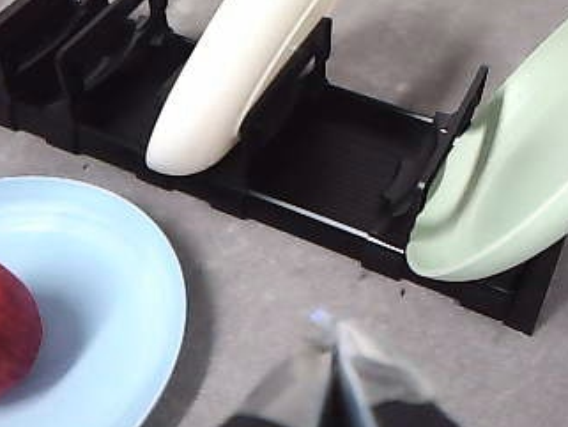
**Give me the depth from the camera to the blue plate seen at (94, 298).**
Around 0.442 m.

